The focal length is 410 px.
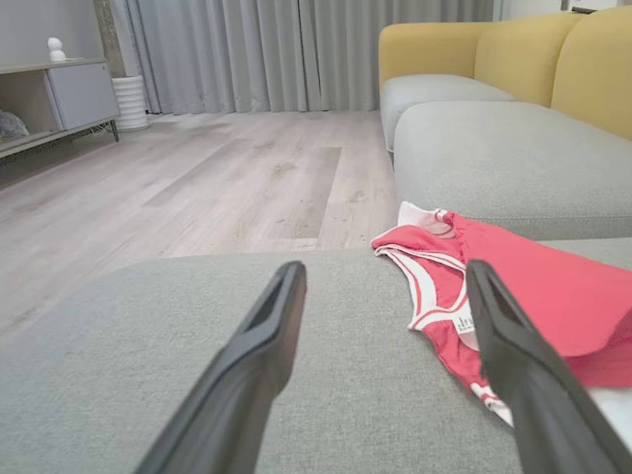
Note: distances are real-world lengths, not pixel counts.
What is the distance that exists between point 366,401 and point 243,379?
18.2cm

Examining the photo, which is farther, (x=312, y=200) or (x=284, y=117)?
(x=284, y=117)

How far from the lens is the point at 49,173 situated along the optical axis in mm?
2209

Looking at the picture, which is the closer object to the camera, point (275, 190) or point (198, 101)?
point (275, 190)

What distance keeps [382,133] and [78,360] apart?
2.504 metres

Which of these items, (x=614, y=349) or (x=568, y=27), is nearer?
(x=614, y=349)

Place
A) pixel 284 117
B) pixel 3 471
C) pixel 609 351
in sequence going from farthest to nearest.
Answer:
pixel 284 117 > pixel 3 471 > pixel 609 351

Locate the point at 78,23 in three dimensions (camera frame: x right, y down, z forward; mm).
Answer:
(-1547, -1402, 2898)

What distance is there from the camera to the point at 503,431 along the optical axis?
0.202 meters

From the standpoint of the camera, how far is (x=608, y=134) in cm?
90.8

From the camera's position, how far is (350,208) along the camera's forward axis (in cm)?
151.5

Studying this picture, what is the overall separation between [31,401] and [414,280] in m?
0.280

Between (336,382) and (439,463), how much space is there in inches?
3.13

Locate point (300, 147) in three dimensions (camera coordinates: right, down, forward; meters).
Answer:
(-0.084, -0.518, 2.401)

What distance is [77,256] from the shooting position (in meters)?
1.329

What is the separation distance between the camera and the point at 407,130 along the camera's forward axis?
1.191 meters

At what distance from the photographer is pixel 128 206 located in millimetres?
1688

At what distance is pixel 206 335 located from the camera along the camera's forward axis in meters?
0.320

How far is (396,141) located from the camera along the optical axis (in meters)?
1.320

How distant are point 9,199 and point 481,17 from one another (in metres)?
3.325

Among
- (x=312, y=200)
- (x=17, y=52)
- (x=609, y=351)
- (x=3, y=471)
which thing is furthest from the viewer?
(x=17, y=52)

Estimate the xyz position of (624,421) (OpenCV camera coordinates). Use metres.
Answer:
(0.159, 0.097, 0.186)

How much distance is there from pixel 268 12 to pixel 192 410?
375.6cm
